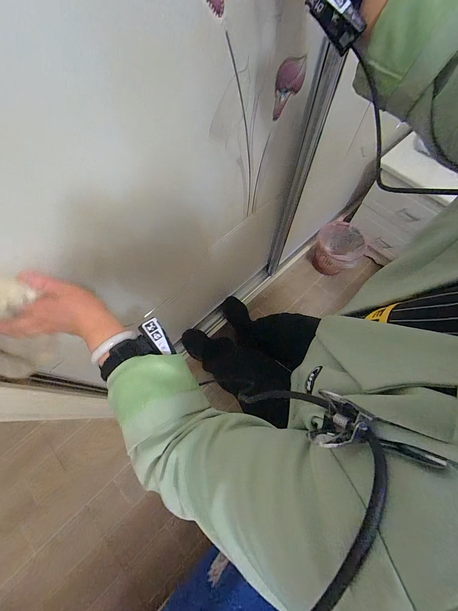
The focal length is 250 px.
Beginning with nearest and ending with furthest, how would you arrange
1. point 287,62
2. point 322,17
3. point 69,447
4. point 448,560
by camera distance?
point 448,560
point 322,17
point 287,62
point 69,447

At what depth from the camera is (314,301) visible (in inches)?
48.37

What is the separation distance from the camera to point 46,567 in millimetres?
874

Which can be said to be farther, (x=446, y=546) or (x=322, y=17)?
(x=322, y=17)

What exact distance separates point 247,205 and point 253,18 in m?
0.352

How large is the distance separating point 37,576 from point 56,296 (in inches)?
45.50

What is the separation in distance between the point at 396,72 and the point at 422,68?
0.026 m

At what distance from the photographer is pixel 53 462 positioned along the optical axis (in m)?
1.007

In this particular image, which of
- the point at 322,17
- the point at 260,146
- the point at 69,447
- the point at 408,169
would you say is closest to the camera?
the point at 322,17

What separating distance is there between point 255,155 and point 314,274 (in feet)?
2.924

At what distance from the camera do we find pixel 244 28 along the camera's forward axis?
1.142ft

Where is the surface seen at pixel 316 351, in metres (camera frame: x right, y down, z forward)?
(0.111, 0.058, 0.319)

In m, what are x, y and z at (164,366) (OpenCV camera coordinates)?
(-0.089, 0.084, 0.344)

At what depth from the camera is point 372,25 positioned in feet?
0.948

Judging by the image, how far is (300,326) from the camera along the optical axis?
1.067 meters

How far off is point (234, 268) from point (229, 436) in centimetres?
75.3

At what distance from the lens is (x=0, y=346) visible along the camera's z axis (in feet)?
1.308

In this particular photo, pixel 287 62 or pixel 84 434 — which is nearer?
pixel 287 62

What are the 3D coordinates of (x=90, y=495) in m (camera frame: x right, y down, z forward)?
(-0.528, 0.723, 0.955)

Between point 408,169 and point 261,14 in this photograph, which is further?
point 408,169

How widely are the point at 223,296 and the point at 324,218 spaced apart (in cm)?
62.2

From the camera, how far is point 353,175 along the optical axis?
1023 mm

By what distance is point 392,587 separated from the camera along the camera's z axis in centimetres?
9.0
